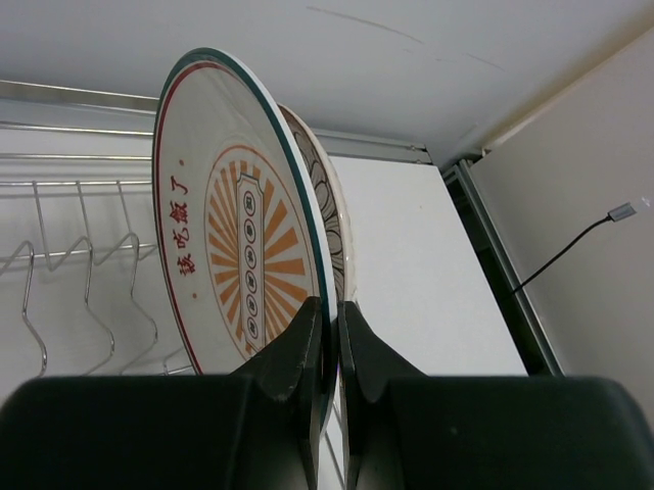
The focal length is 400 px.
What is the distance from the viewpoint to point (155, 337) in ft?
1.074

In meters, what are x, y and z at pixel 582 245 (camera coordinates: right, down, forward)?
(0.445, -0.008, 0.713)

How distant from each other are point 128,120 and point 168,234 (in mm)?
199

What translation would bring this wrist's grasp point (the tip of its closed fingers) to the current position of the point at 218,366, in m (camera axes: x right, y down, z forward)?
(-0.071, 0.053, 0.105)

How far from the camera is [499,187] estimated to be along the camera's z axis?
32.68 inches

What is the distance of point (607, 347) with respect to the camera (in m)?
0.691

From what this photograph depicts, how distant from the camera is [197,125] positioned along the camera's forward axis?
211 mm

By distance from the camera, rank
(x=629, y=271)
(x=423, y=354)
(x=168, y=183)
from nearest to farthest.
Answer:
(x=168, y=183) → (x=423, y=354) → (x=629, y=271)

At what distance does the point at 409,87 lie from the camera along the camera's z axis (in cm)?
59.9

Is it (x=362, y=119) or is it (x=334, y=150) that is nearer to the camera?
(x=334, y=150)

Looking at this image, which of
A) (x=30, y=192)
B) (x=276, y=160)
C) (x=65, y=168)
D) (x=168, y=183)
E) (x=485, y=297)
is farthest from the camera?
(x=485, y=297)

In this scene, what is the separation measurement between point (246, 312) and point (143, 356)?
14.9 cm

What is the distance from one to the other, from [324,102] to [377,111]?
0.342 ft

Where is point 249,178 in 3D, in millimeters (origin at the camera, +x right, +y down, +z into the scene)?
(-41, -35, 194)

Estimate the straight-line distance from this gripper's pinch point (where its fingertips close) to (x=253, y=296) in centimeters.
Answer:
7.8

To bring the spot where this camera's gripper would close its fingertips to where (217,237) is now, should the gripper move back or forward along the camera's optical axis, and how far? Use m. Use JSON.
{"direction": "forward", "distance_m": 0.086}

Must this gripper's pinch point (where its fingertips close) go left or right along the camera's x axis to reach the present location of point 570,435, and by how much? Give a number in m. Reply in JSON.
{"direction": "right", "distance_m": 0.021}

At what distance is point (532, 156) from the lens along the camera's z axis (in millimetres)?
773

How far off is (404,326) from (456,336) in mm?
92

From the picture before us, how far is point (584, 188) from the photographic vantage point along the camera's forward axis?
0.706 meters

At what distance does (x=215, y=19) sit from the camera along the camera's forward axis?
15.53 inches

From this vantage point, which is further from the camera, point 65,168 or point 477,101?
point 477,101

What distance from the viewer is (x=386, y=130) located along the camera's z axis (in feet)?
2.252

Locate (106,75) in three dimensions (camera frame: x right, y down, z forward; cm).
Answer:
(-23.2, -17.9, 40.6)

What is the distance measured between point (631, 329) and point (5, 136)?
2.847 ft

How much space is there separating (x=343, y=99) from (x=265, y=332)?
445 mm

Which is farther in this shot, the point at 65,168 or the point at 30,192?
the point at 65,168
